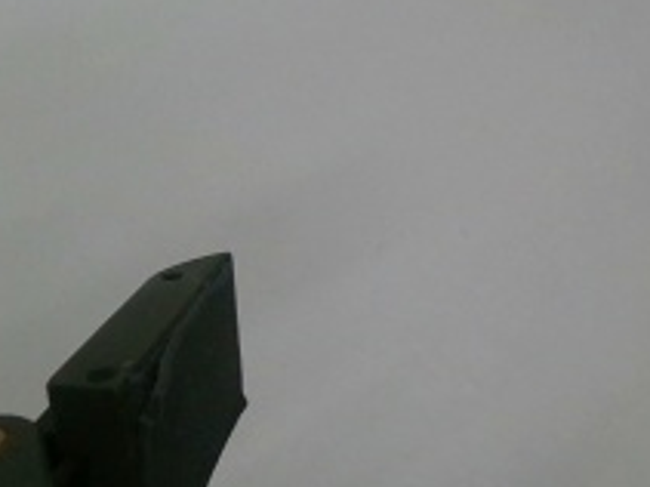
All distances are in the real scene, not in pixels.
Input: Determine the distance from the point at <543, 121> to the point at <177, 118>. A rough figure will do.
Output: roughly 6 in
Input: Is it the case that the point at <543, 121> is closer to the camera than the point at <103, 300>?
Output: No.
Input: Let me know the depth of the point at <177, 118>. A rough figure will do.
Output: Roughly 9 in.
Input: How far are the point at <537, 217> and the point at <155, 257> from each other? A rough figure will do.
Output: About 5 in, straight-line.
Input: The point at <620, 195> is how far from the camera? A rough figure will do.
Output: About 10 in.
Input: Estimate the distance between the camera and the point at <155, 257>. A rough figure will do.
Output: The depth is 8 in.
Input: Between the point at <103, 300> and the point at <620, 195>, how far is it? A rough figure will do.
Output: 8 in or so.
